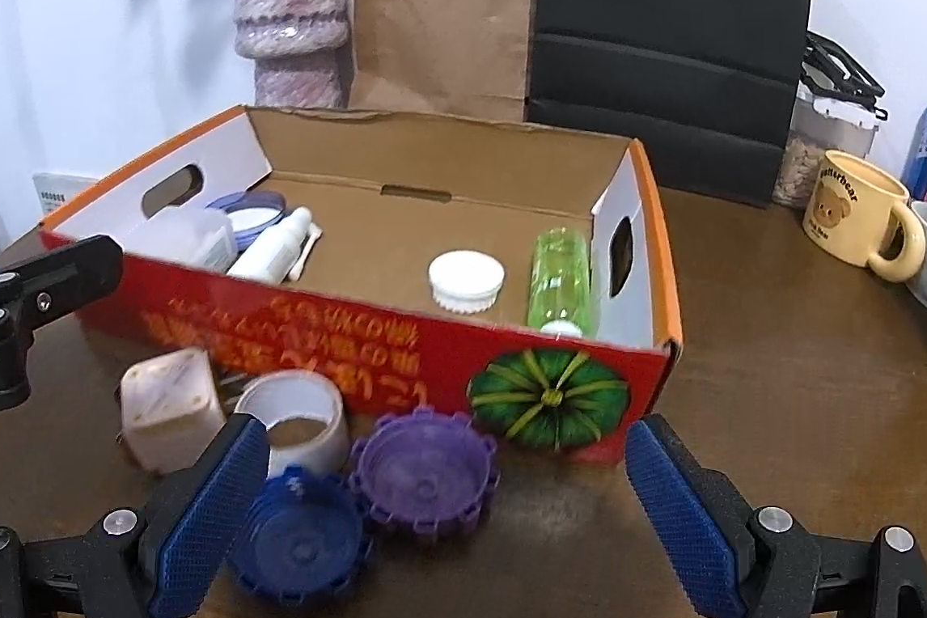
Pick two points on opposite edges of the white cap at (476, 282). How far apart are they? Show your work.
Actual size ≈ 4.1 cm
Opposite edges: (428, 280), (503, 284)
Size in pixels = √((503 - 428)² + (284 - 280)²) = 75 px
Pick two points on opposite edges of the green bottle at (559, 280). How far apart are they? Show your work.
Actual size ≈ 3.2 cm
Opposite edges: (530, 277), (591, 284)
Size in pixels = √((591 - 530)² + (284 - 277)²) = 61 px
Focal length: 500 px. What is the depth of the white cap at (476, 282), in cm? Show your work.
Depth = focal length × actual size / size in pixels = 500 × 4.1 / 75 = 27.3 cm
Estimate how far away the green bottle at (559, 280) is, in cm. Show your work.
Depth = focal length × actual size / size in pixels = 500 × 3.2 / 61 = 26.2 cm
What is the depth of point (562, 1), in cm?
37.8
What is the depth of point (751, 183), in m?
0.403
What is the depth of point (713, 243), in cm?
35.0
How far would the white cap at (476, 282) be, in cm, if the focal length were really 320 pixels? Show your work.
Depth = focal length × actual size / size in pixels = 320 × 4.1 / 75 = 17.5 cm
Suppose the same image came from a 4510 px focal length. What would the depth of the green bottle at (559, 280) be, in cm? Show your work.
Depth = focal length × actual size / size in pixels = 4510 × 3.2 / 61 = 236.6 cm
